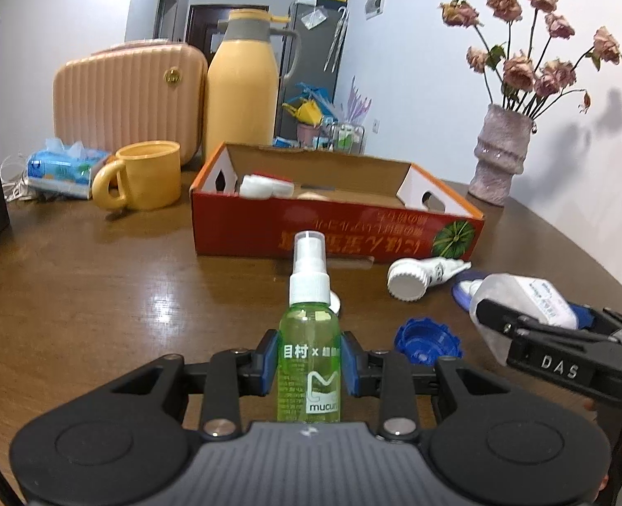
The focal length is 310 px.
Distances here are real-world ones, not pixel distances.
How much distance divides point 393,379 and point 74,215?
0.46m

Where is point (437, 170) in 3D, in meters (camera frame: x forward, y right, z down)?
(1.272, 0.567, -0.372)

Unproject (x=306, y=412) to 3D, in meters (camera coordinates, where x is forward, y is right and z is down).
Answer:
(0.121, -0.002, 0.069)

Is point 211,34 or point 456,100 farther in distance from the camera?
point 211,34

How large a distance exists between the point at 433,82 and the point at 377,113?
26.36 inches

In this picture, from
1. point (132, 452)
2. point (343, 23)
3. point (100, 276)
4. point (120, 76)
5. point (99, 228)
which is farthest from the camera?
point (343, 23)

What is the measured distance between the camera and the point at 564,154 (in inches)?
23.54

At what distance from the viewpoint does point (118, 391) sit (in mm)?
69

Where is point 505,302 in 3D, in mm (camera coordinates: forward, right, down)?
(183, 136, 33)

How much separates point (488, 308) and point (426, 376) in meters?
0.12

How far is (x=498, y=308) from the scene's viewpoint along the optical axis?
6.91 inches

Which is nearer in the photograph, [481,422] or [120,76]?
[481,422]

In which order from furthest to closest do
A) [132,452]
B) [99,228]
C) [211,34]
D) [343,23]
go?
[211,34]
[343,23]
[99,228]
[132,452]

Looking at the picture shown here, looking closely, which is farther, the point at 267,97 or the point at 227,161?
the point at 267,97

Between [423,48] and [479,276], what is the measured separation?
150.4cm

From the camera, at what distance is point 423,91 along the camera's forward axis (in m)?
1.33

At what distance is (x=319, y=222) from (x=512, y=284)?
7.26 inches

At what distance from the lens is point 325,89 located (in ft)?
8.42

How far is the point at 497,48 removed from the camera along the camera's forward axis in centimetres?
43.0

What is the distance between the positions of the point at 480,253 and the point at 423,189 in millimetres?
137

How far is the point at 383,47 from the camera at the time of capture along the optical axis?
1723mm

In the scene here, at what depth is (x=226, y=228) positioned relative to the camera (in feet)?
0.95

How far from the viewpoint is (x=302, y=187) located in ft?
1.68
